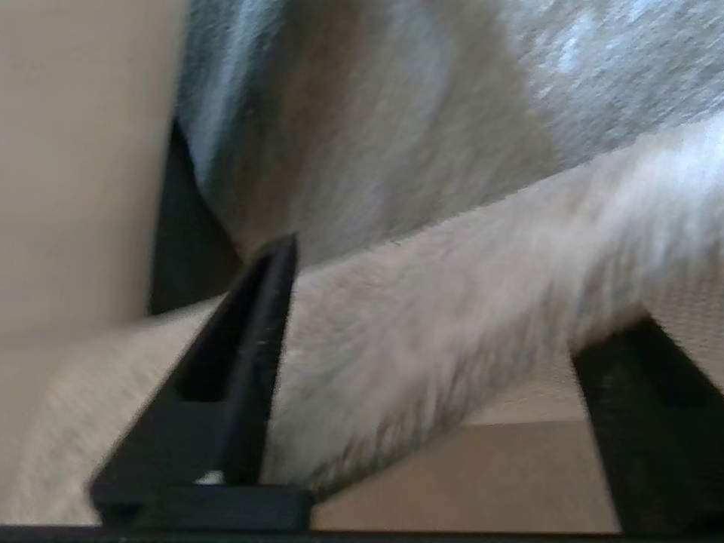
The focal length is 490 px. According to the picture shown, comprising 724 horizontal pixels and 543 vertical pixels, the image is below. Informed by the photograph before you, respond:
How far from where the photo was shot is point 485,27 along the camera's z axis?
26.0cm

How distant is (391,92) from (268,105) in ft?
0.438

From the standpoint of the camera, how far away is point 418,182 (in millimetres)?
298

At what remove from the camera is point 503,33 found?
0.252 m

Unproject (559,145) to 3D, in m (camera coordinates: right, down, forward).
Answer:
(0.098, -0.062, 0.234)

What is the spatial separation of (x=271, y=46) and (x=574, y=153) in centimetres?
27.1

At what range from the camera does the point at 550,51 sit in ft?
0.771

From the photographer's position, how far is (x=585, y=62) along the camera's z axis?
222mm

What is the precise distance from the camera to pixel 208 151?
0.473 metres

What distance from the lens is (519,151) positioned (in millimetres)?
249

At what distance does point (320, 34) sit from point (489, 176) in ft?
0.588

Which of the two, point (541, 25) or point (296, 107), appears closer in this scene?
point (541, 25)

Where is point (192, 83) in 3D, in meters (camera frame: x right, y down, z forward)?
(-0.168, -0.188, 0.490)

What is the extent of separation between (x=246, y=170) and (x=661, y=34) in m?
0.326

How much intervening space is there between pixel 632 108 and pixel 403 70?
0.142 metres

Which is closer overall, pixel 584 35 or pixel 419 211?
pixel 584 35

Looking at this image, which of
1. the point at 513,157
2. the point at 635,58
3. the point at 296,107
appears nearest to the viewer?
the point at 635,58

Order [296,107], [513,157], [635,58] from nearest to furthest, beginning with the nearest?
[635,58], [513,157], [296,107]

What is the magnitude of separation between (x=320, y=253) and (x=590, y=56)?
0.739 ft

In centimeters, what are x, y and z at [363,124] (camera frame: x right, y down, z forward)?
(0.2, -10.0, 32.9)

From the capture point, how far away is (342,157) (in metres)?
0.345

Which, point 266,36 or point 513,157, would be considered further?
point 266,36

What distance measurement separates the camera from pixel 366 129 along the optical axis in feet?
1.075
